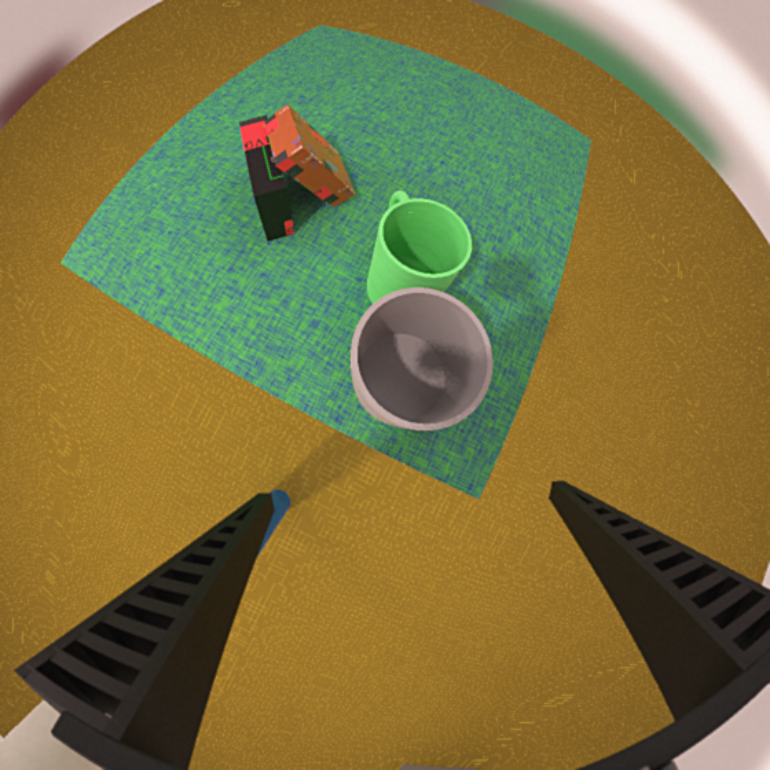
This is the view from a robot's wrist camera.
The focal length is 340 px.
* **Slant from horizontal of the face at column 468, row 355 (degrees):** 87 degrees
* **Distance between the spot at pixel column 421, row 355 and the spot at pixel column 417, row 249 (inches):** 4.5 in
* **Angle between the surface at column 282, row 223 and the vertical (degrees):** 0 degrees
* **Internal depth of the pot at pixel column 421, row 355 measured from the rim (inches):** 3.6 in
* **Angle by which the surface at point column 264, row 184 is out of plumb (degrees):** 89 degrees
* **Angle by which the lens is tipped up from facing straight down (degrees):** 12 degrees
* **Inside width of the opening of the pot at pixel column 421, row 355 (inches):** 4.0 in
